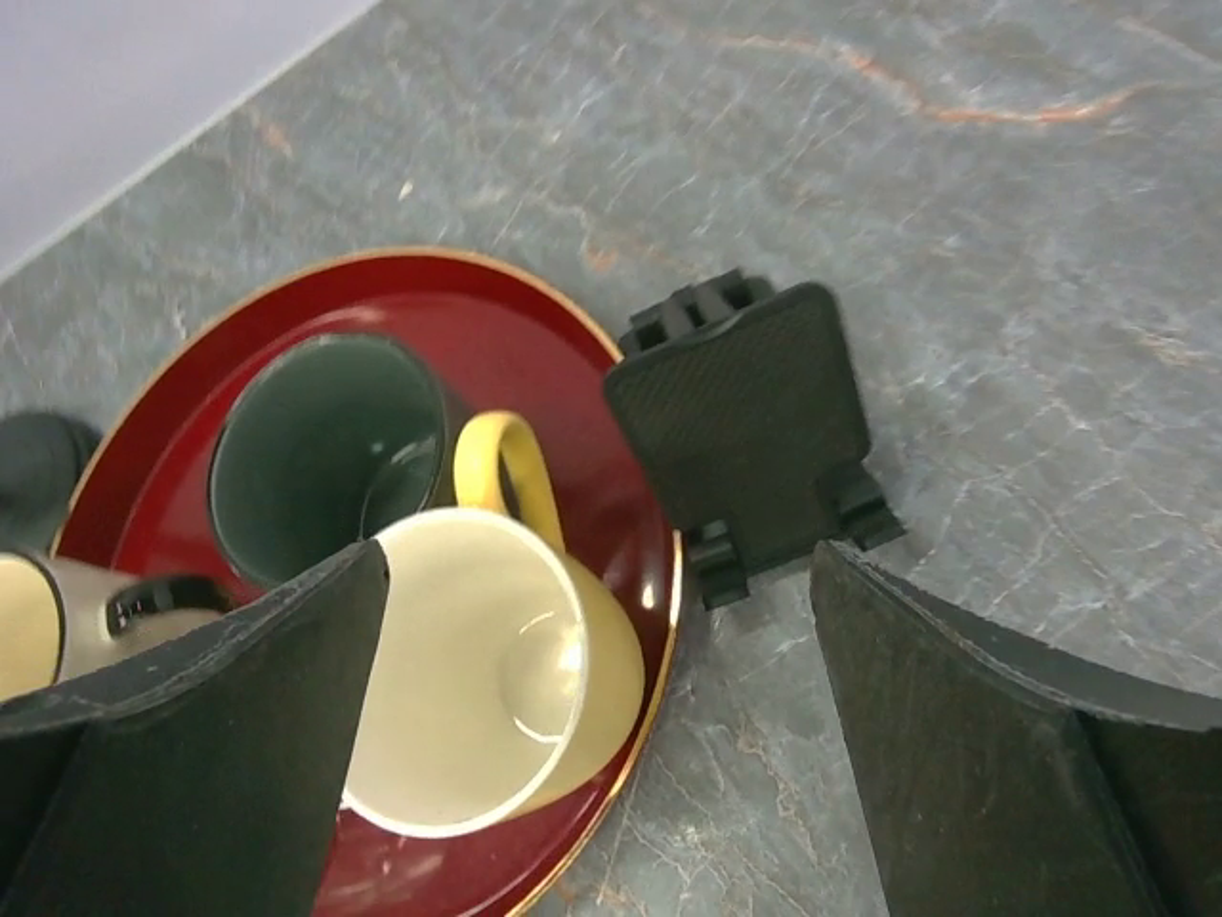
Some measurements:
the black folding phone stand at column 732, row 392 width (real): 6.6 cm
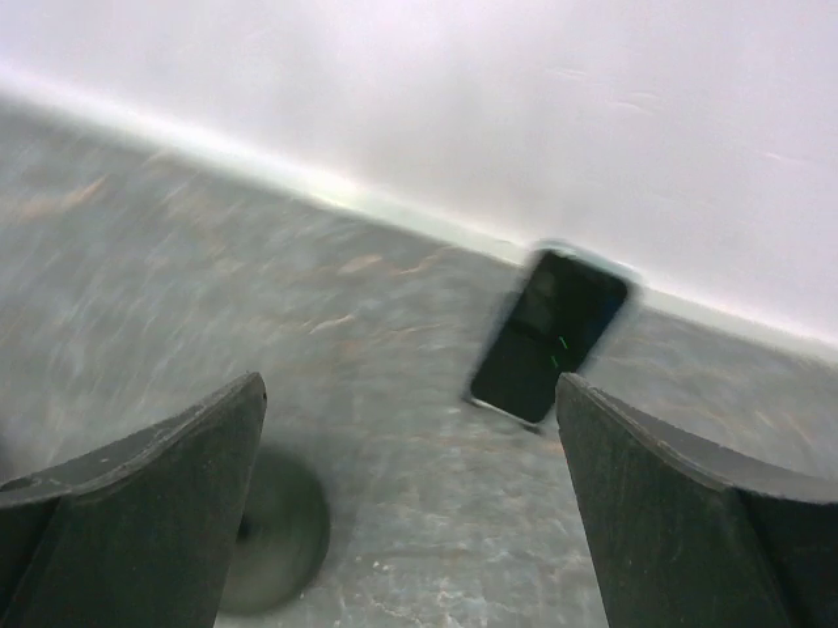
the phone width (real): 7.0 cm
